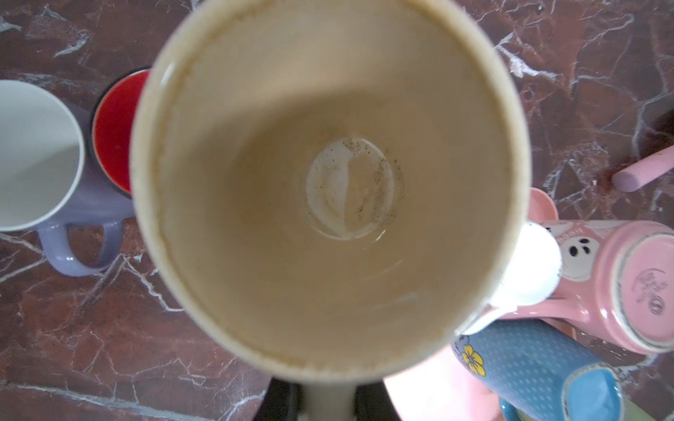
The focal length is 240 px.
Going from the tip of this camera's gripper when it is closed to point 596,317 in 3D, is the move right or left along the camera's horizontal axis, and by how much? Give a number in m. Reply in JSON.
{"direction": "right", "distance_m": 0.178}

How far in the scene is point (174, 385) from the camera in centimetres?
23.0

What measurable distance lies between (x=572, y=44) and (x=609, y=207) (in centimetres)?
20.0

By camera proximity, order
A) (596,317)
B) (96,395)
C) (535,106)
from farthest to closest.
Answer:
1. (535,106)
2. (96,395)
3. (596,317)

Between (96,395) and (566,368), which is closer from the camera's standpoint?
(566,368)

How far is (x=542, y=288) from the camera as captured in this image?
0.164 m

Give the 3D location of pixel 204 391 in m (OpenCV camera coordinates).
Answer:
(-0.130, 0.167, 0.233)

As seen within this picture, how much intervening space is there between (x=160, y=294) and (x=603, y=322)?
0.360 metres

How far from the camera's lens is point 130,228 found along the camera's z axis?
23.1 centimetres

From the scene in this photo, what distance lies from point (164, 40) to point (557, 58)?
1.508 feet

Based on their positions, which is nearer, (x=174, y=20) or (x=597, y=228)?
(x=597, y=228)

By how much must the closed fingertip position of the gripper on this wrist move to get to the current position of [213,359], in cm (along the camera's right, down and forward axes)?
(-12.1, 8.9, 14.1)

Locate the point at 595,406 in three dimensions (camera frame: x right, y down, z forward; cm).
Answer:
(18.1, 12.8, 16.4)

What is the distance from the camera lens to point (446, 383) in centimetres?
25.9

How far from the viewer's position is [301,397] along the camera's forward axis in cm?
6.2

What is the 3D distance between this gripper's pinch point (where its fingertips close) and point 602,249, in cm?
19.7

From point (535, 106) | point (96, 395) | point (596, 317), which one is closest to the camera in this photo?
point (596, 317)

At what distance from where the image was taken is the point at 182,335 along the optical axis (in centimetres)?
23.3

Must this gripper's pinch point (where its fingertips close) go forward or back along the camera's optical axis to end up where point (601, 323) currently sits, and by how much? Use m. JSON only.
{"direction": "forward", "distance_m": 0.065}

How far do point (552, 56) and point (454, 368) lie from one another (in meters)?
0.373

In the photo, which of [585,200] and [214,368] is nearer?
[214,368]

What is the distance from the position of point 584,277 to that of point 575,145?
0.216 meters

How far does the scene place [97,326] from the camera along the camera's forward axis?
0.736ft

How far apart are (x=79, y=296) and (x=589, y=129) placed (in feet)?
1.951

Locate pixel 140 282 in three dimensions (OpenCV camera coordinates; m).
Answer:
(-0.191, 0.066, 0.230)

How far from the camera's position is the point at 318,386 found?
0.063 metres

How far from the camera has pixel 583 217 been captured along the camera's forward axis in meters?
0.292
